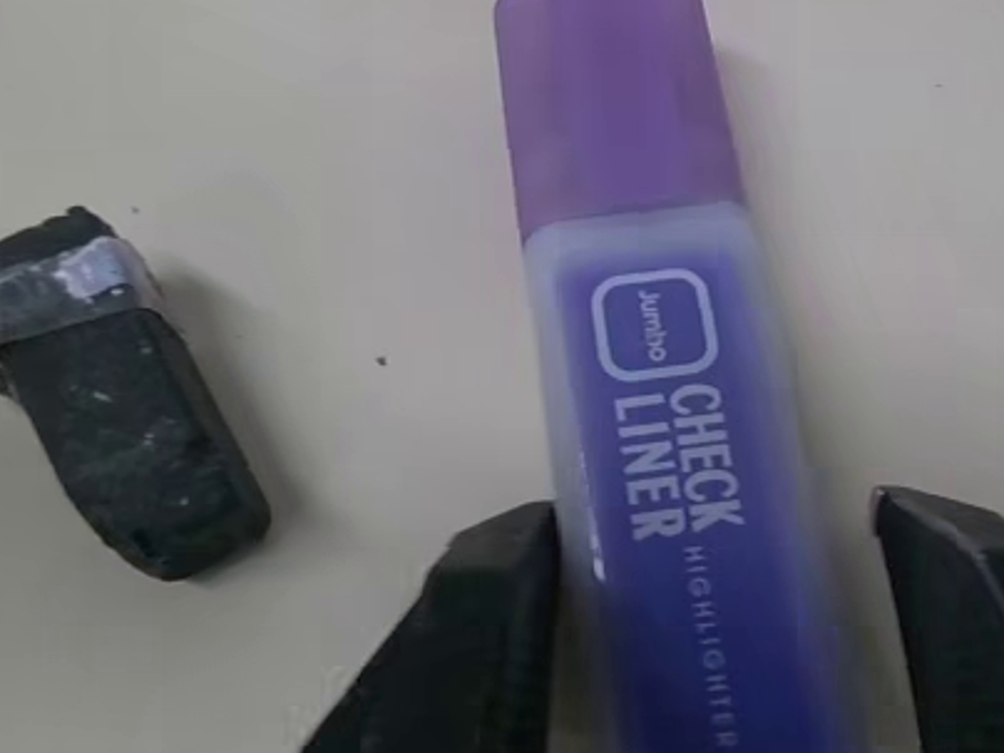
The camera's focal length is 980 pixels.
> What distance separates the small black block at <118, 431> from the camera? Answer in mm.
99 millimeters
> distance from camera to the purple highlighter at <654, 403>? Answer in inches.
3.8 inches
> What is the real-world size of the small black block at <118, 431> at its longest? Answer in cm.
4.2 centimeters
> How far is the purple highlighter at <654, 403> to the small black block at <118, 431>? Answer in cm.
5.5 centimeters
